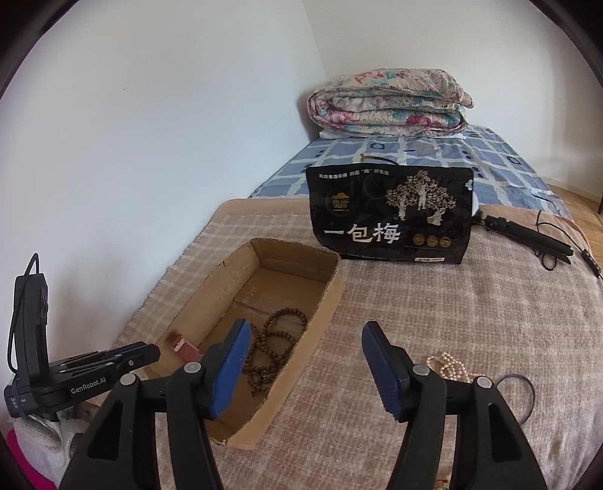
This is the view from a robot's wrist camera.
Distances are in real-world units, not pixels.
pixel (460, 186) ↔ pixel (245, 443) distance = 384 millimeters
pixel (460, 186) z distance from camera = 239 millimeters
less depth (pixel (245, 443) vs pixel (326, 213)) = pixel (245, 443)
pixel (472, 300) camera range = 252 millimeters
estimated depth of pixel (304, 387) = 236 millimeters
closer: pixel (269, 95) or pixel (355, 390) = pixel (355, 390)
